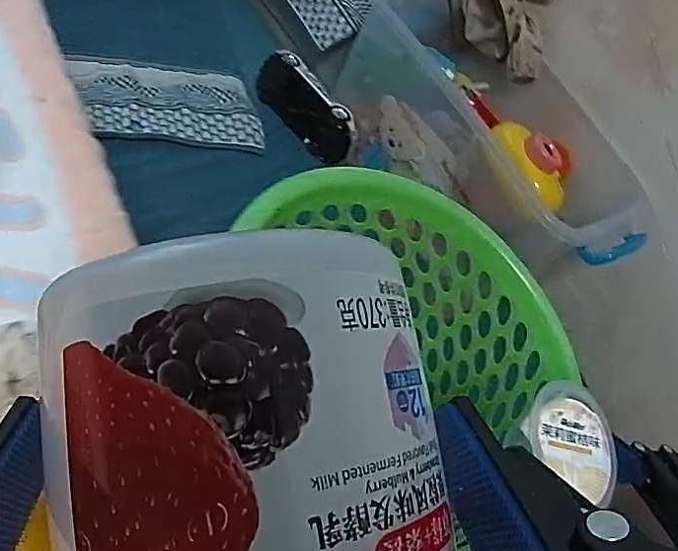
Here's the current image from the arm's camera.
Operator: Which one's further back, point (673, 474) or point (107, 433)?
A: point (673, 474)
B: point (107, 433)
Robot: A
Operator: Is it point (353, 503) or point (470, 277) that's farther from the camera?
A: point (353, 503)
B: point (470, 277)
Robot: B
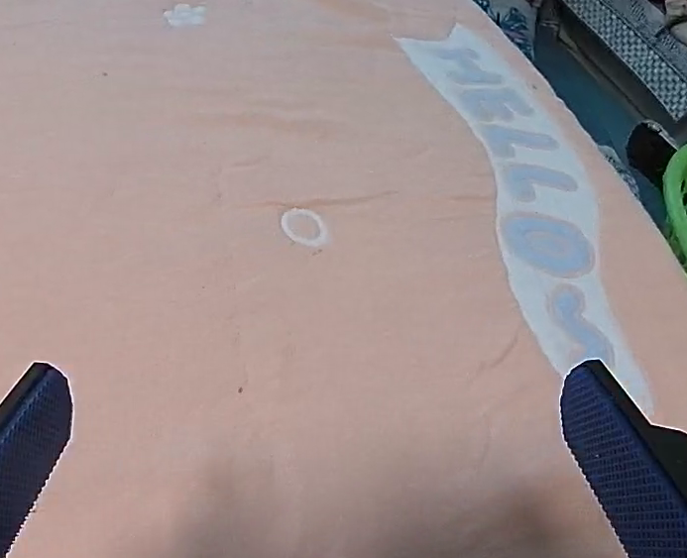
Operator: Which one's further back, point (603, 518) or point (346, 114)?
A: point (603, 518)
B: point (346, 114)
Robot: B
Operator: Is it point (419, 150) or point (76, 429) that's farther from the camera?
A: point (76, 429)
B: point (419, 150)
Robot: B
